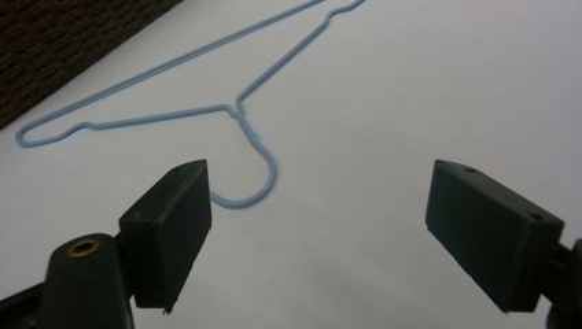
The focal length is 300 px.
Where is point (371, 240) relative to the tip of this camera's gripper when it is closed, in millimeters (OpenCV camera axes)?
(37, 37, 56)

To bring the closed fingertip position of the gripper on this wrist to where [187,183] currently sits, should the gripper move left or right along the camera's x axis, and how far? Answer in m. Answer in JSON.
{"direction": "left", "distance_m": 0.037}

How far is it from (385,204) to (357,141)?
52 millimetres

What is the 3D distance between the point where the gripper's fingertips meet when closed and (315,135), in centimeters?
11.2

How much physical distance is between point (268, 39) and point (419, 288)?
26.3cm

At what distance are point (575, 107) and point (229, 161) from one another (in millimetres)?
235

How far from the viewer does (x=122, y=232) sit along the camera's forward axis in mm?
64

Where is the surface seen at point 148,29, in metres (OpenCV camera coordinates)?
(-0.176, -0.167, 0.368)

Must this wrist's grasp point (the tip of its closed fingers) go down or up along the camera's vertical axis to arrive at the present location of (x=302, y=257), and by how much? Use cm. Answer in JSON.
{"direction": "down", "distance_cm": 4.6}

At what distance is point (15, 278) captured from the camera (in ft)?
0.65

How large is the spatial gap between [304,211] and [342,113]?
8.6 cm

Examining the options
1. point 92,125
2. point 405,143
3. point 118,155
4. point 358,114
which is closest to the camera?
point 405,143

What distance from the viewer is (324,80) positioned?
25.3 cm

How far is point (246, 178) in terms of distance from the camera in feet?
0.69

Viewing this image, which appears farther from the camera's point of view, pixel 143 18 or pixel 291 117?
pixel 143 18

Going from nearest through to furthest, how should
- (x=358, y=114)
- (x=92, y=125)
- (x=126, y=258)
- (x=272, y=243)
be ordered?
(x=126, y=258) < (x=272, y=243) < (x=358, y=114) < (x=92, y=125)

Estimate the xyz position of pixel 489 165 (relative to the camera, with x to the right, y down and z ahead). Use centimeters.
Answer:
(12.1, 0.1, 18.1)

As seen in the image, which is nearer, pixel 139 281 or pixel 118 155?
pixel 139 281

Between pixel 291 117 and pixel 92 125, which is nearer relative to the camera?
pixel 291 117

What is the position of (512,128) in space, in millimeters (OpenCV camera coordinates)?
(145, -23, 193)

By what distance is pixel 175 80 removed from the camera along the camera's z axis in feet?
0.96

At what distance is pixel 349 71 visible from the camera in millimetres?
253

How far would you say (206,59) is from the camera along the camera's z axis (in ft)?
1.00

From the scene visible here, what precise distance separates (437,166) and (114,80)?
0.34 metres

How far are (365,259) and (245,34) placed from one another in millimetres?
263

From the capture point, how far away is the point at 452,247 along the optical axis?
0.09 metres

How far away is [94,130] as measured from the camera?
27.2cm
